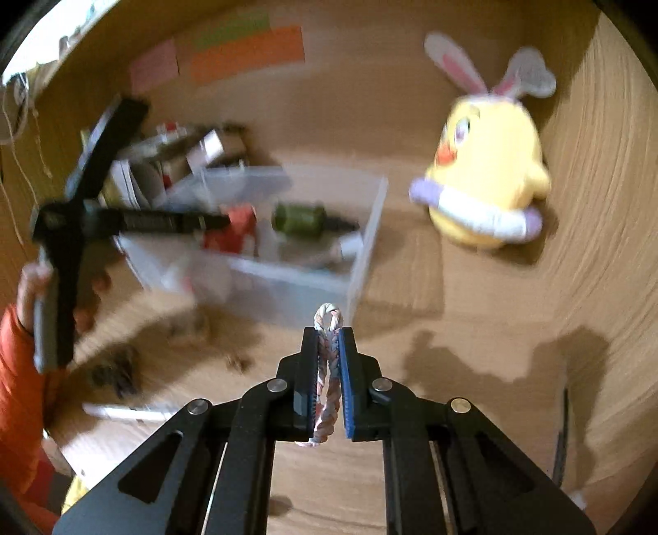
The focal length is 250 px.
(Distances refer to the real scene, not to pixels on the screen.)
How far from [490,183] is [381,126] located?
0.640ft

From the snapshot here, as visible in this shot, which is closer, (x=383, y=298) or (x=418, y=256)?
(x=383, y=298)

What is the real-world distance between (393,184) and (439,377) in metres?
0.301

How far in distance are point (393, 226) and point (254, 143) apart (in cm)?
26.7

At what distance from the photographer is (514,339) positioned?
0.175 m

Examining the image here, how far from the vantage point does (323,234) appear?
28.3 cm

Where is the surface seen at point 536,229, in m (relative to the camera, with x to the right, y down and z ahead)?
(0.203, -0.042, 0.177)

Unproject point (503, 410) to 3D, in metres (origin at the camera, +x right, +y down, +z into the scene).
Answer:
(0.134, 0.102, 0.134)

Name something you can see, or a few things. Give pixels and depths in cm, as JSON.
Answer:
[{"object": "bin", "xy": [370, 231], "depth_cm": 17.5}]

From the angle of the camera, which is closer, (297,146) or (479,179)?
(479,179)

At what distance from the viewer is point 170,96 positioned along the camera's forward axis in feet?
1.067

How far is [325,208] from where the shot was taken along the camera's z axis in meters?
0.292

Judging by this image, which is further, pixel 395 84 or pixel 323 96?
pixel 323 96

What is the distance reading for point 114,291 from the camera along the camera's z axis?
0.255 metres

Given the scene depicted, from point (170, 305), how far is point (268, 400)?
22.0 cm

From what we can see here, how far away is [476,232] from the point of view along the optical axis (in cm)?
19.7

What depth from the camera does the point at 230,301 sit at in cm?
20.5

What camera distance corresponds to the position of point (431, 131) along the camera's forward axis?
299 millimetres
